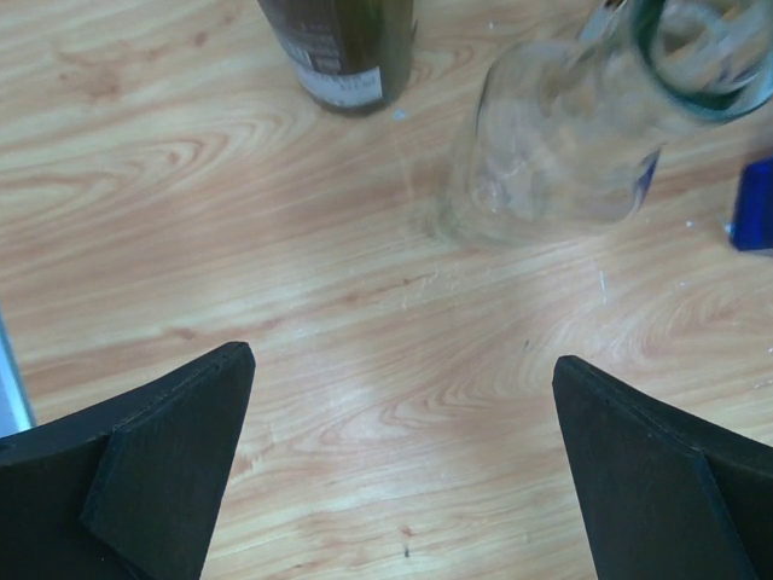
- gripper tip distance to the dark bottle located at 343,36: 14.3 cm.
